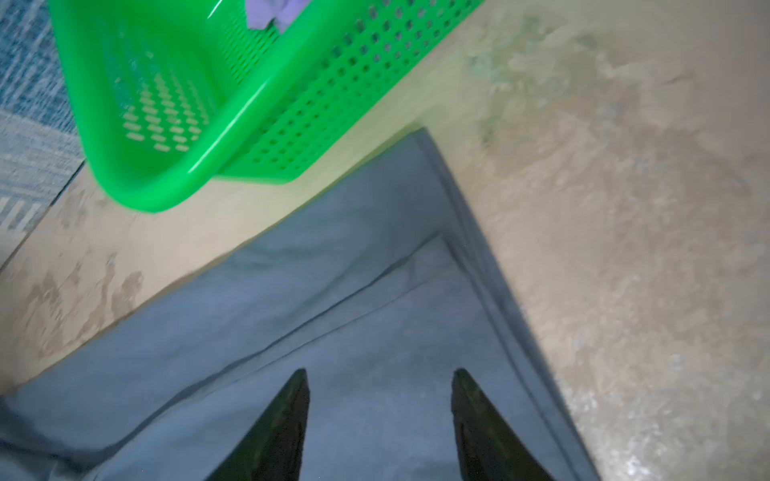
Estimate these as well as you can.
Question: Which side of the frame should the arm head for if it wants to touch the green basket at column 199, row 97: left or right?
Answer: left

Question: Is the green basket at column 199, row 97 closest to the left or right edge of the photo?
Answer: left

